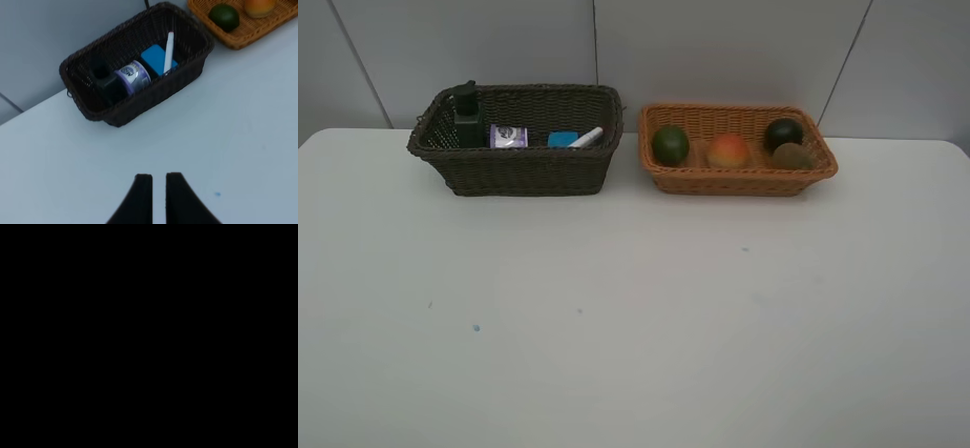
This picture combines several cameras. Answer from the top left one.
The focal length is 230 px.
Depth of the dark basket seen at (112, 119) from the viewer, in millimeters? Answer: From the viewpoint of this photo, the dark basket seen at (112, 119) is 504mm away.
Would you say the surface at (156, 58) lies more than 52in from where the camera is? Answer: No
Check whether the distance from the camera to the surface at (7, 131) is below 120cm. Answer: Yes
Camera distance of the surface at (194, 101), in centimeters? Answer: The camera is separated from the surface at (194, 101) by 56.6cm.
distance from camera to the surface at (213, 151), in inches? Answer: The depth of the surface at (213, 151) is 19.4in.
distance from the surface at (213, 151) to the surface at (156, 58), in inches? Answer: The direct distance between the surface at (213, 151) and the surface at (156, 58) works out to 10.5in.
